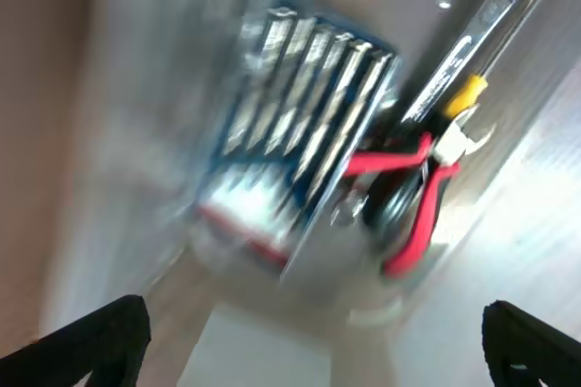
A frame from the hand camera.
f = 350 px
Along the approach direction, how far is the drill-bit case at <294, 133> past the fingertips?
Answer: 12.5 cm
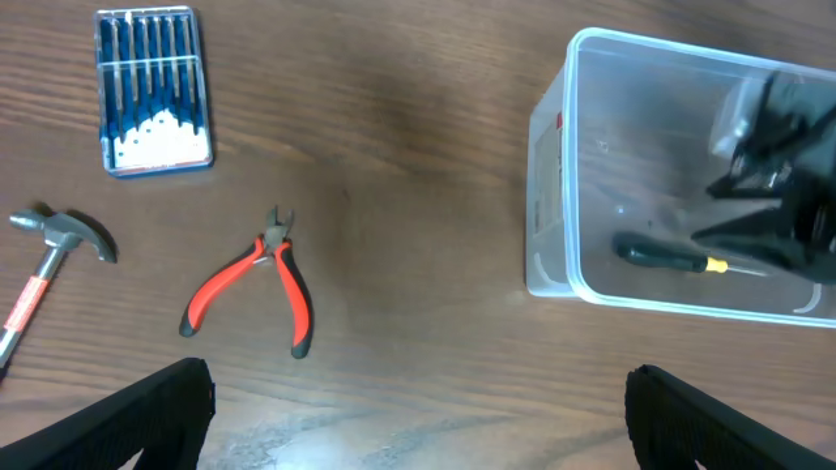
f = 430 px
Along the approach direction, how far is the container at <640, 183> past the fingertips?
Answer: 28.3 cm
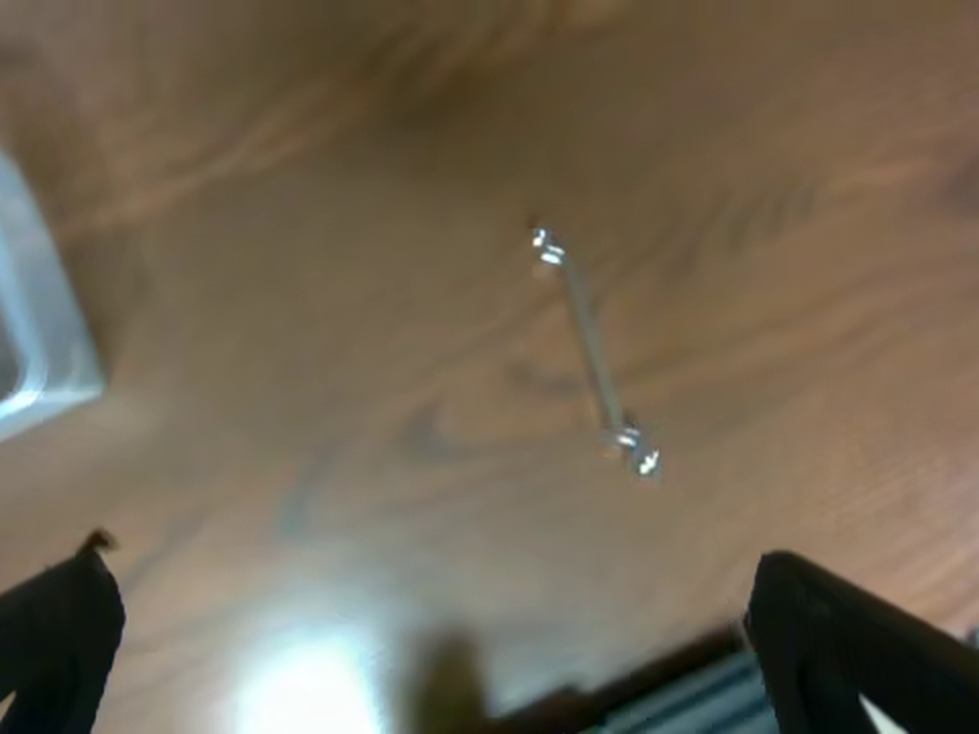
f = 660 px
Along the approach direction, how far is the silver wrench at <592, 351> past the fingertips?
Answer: 30.2 cm
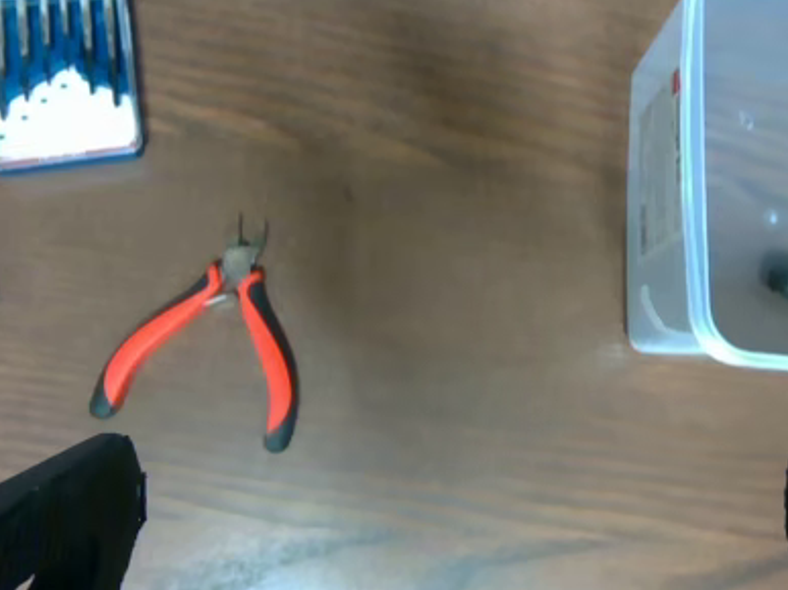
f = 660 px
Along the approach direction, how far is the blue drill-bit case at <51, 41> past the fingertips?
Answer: 26.3 cm
